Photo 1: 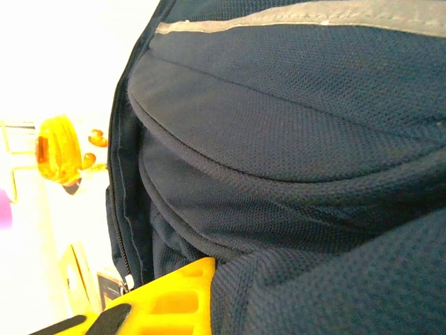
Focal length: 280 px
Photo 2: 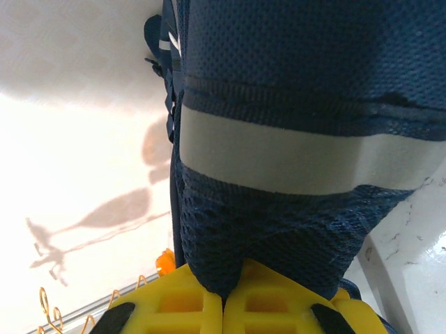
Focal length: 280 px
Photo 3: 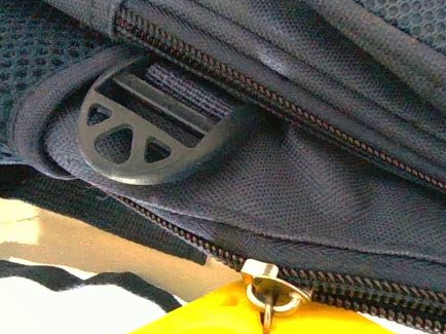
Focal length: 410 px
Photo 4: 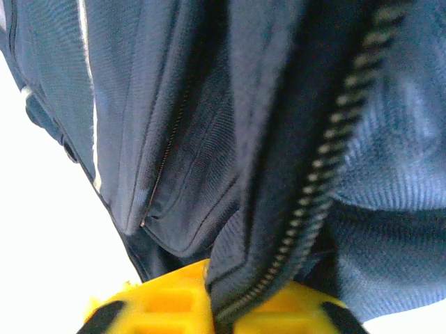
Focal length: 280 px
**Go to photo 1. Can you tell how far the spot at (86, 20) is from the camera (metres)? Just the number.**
0.462

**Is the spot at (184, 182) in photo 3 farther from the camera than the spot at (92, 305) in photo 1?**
Nope

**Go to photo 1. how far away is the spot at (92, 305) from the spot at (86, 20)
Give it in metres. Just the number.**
0.541

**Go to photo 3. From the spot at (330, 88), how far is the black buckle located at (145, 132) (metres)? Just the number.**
0.040

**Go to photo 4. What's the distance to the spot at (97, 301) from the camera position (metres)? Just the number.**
0.344

